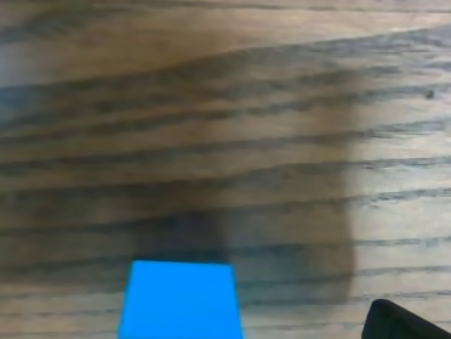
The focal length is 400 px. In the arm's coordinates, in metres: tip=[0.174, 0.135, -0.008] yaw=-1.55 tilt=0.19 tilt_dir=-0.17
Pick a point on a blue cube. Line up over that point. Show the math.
Blue cube: pixel (180, 327)
Spot straight below the gripper: (172, 315)
Error right in the image ≈ 0.002 m
Error up in the image ≈ 0.008 m, ignoring height (the point only appears below the landing spot because of the viewpoint)
Image right, in the arm's axes = (cos(yaw), sin(yaw)) = (cos(-1.55), sin(-1.55)) = (0.021, -1.000)
Image up, in the arm's axes = (-sin(yaw), cos(yaw)) = (1.000, 0.021)
Move = error right × image right + error up × image up = 0.002 × (0.021, -1.000) + 0.008 × (1.000, 0.021) = (0.008, -0.002) m
New position = tip + move = (0.174, 0.135) + (0.008, -0.002) = (0.182, 0.133) m
Length of the move = √(0.008² + (-0.002)²) = 0.008 m
Lined up already (within 0.02 m)? 0.008 < 0.02, so yes
